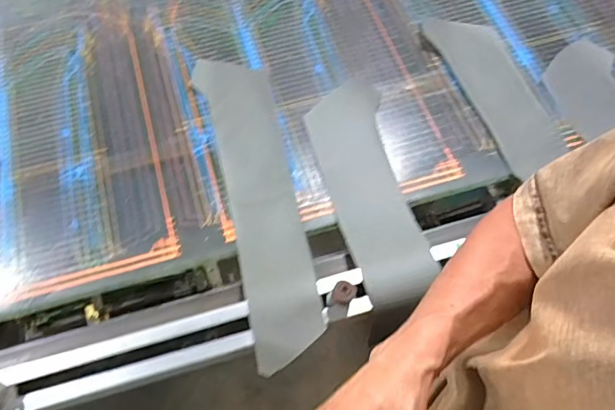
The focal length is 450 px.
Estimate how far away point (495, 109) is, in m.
0.652
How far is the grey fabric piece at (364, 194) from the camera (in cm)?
59.0
